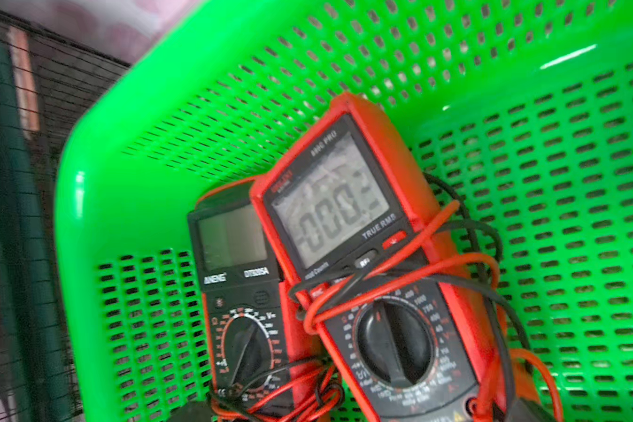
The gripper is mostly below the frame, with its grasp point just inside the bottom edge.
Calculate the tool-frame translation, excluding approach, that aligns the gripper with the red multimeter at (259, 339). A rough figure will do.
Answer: left: 6 cm and down: 5 cm
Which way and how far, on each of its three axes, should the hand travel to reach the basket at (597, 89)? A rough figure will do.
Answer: right: 10 cm, up: 8 cm and forward: 9 cm
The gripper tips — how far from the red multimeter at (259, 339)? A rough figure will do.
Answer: 12 cm
